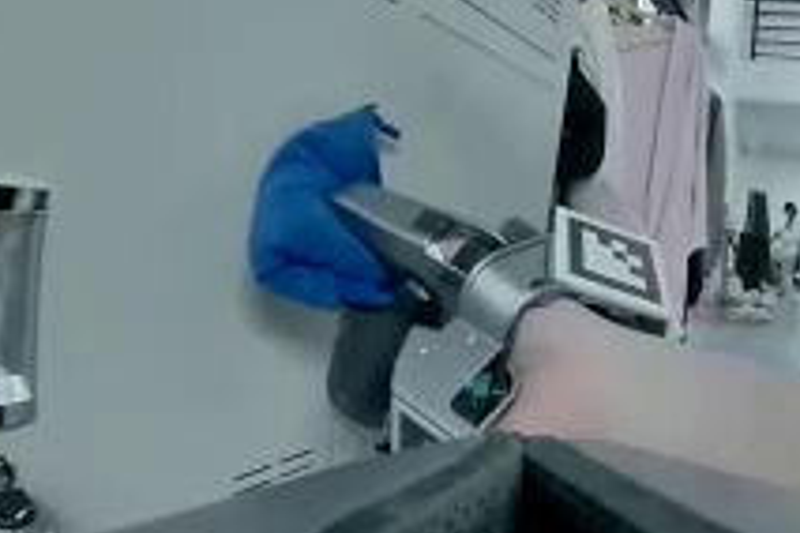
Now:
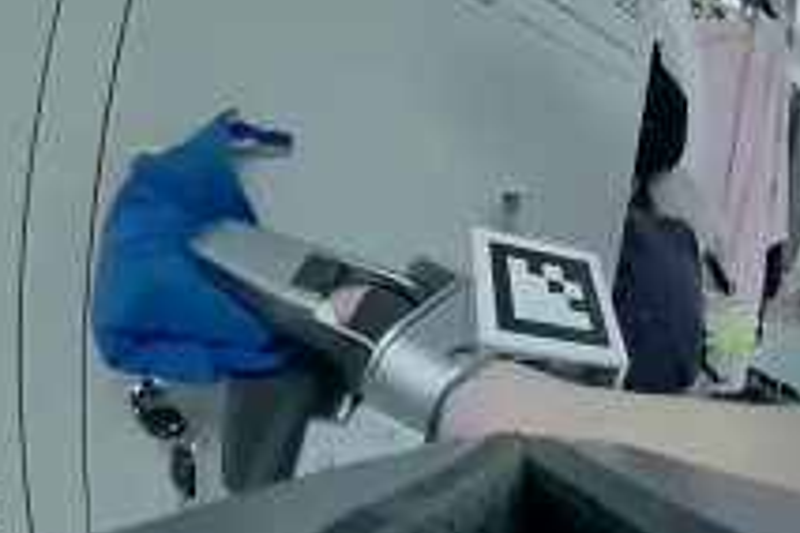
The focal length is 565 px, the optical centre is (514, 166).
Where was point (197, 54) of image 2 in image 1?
[31, 54]
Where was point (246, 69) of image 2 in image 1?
[90, 70]
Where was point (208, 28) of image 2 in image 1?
[45, 22]
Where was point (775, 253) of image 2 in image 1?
[697, 257]
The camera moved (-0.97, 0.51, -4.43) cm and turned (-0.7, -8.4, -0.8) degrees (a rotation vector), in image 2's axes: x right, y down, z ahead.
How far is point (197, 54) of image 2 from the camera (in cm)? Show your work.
In image 1: (31, 54)
Lens distortion: too large to triangulate
Depth ≈ 26.2 cm
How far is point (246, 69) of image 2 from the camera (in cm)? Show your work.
In image 1: (90, 70)
Lens distortion: too large to triangulate
Depth ≈ 28.5 cm
